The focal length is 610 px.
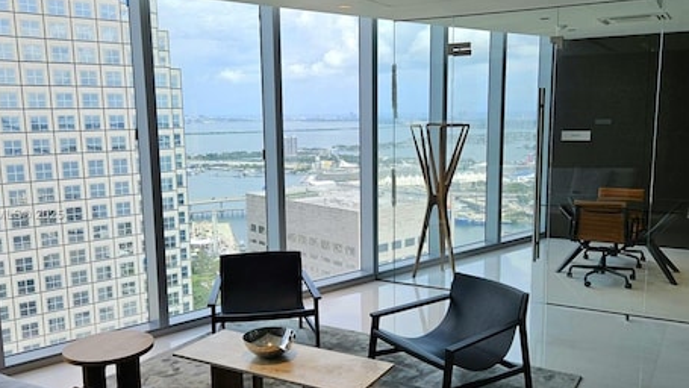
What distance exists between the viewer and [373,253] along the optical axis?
671 centimetres

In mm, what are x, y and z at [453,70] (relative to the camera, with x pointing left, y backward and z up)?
(-1077, -6018, 1216)

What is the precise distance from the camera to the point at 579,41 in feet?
20.9

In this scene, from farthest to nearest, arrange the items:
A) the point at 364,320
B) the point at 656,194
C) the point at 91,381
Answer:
1. the point at 656,194
2. the point at 364,320
3. the point at 91,381

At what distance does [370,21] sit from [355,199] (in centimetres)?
186

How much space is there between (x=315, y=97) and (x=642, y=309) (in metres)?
3.64

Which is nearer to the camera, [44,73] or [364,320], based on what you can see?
[44,73]

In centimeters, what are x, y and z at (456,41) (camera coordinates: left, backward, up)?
(-110, -596, 148)

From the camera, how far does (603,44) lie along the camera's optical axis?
641 cm

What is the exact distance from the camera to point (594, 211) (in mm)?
5958

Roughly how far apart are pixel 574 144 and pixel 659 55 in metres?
1.20

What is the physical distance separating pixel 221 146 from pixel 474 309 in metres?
2.77

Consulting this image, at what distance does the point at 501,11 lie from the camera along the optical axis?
5413 millimetres

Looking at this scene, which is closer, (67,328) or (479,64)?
(67,328)

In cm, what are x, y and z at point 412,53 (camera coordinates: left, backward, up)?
(-69, -621, 142)

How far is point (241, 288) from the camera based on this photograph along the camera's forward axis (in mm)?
4690

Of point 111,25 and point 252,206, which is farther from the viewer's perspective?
point 252,206

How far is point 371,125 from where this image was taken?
21.4 ft

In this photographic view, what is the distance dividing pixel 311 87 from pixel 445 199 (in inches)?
69.6

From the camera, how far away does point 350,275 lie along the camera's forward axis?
656 cm

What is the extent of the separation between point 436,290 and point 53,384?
3.64 meters

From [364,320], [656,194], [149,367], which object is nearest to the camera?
[149,367]

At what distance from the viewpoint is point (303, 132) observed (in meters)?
6.06
